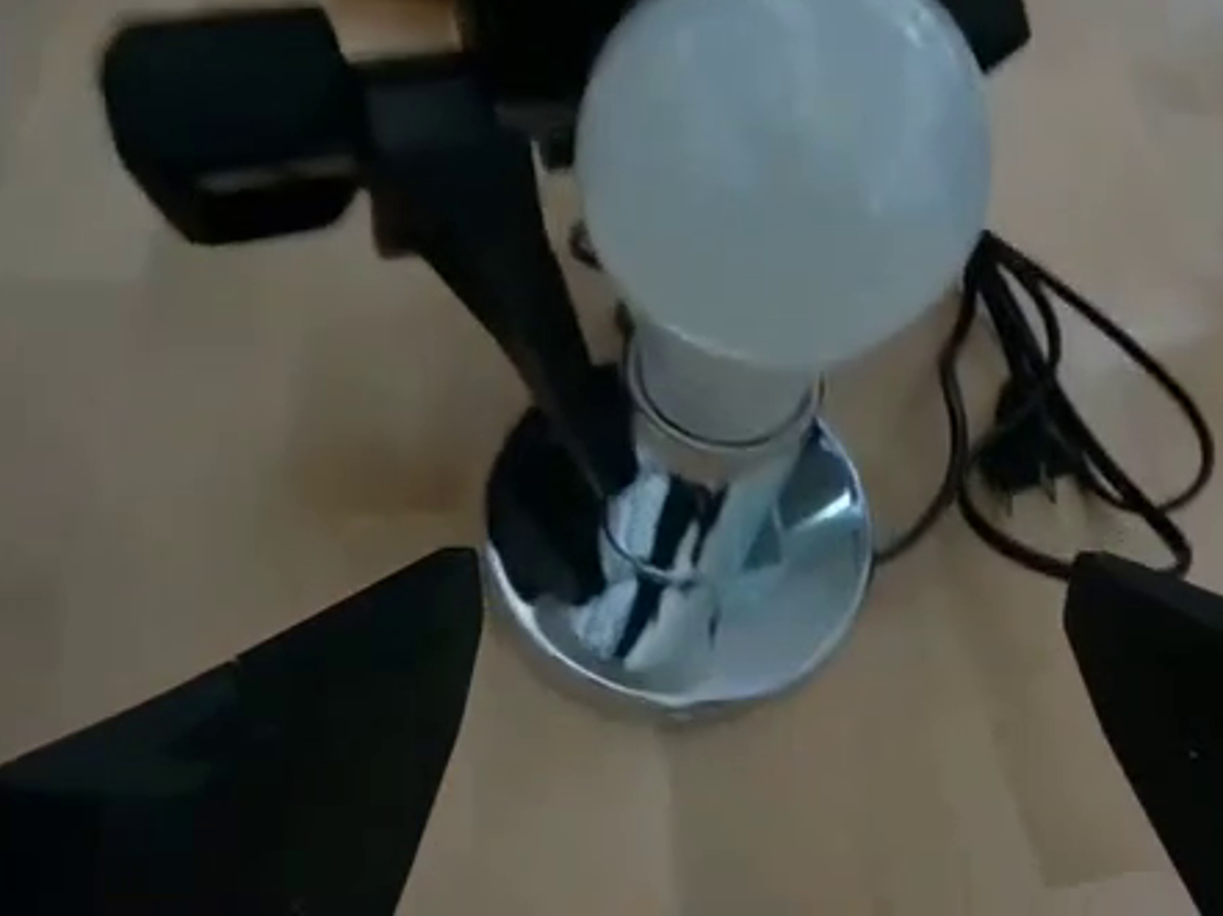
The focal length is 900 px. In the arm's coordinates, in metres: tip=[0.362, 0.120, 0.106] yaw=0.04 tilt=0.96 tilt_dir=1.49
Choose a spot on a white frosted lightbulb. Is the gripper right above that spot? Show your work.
White frosted lightbulb: at (781, 131)
Spot straight below the gripper: (645, 788)
Error right in the picture: about -0.004 m
Error up in the picture: about 0.046 m
Picture right, in the arm's axes = (cos(yaw), sin(yaw)) = (cos(0.04), sin(0.04)) = (0.999, 0.040)
Picture up, in the arm's axes = (-sin(yaw), cos(yaw)) = (-0.040, 0.999)
Move = error right * picture right + error up * picture up = -0.004 * (0.999, 0.040) + 0.046 * (-0.040, 0.999) = (-0.006, 0.046) m
Goal = tip + move = (0.362, 0.120) + (-0.006, 0.046) = (0.356, 0.166) m
Length of the move = sqrt((-0.006)^2 + 0.046^2) = 0.046 m
Lined up (within 0.02 m)? 0.046 >= 0.02, so no
